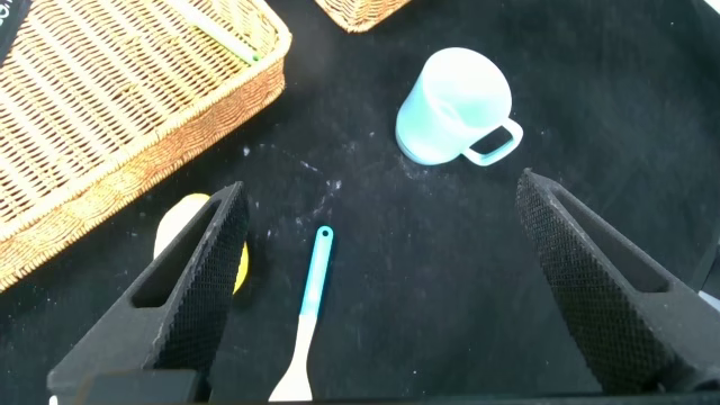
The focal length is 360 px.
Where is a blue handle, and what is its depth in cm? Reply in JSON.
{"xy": [323, 237], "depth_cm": 31.5}
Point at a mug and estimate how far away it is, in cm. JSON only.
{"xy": [458, 101], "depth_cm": 34.5}
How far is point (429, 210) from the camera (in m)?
0.36
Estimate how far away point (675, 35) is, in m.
0.53
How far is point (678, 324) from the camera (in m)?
0.07
